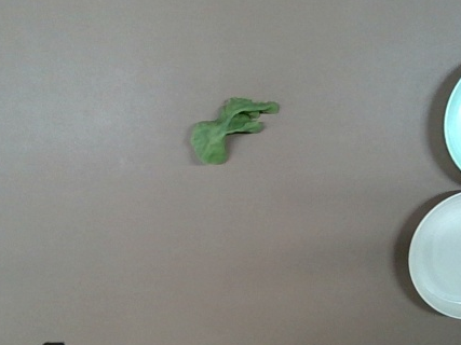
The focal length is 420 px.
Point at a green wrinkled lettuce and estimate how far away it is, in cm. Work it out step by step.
Pixel: (240, 113)
Endpoints: (196, 154), (257, 102)
Size in pixels = √((257 − 196)² + (154 − 102)²) = 80 px
Real size ≈ 11.2 cm
Distance from the camera = focal length × real size ÷ size in pixels = 420 × 11.2 ÷ 80 = 58.8 cm
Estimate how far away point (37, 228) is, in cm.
64.2
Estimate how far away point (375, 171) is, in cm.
61.4
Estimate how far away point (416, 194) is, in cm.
61.8
